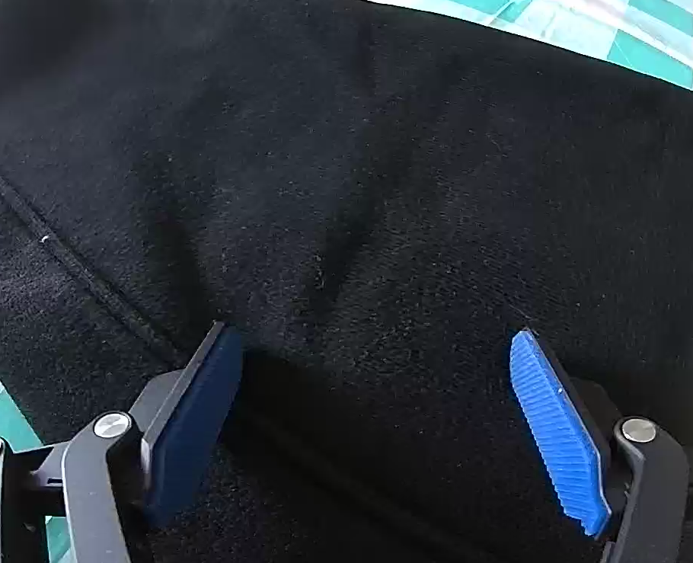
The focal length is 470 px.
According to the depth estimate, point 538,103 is 16.1 cm from the camera.
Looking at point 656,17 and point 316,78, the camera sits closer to point 316,78.
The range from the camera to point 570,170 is 14.8 cm.
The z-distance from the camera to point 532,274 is 13.1 cm.
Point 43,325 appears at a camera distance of 12.5 cm.
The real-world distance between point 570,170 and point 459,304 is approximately 6.8 cm.
